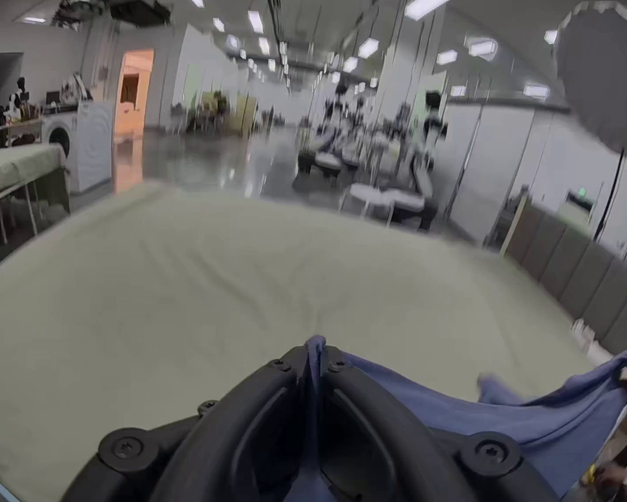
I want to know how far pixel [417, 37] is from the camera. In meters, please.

4.291 m.

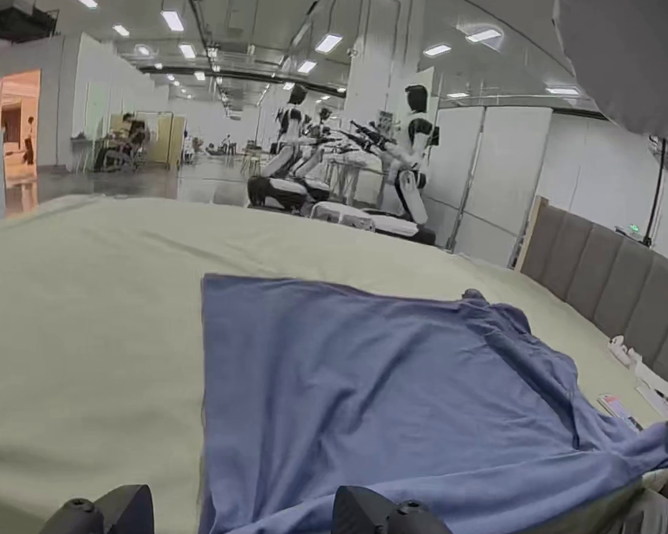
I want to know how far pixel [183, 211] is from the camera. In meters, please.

0.940 m.

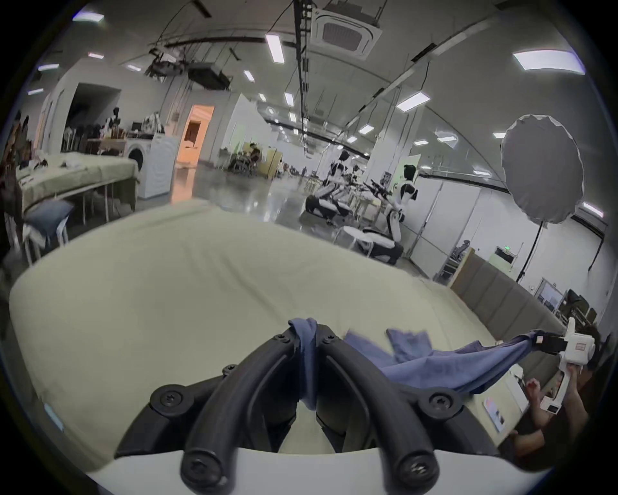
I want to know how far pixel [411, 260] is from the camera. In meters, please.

3.318 m.

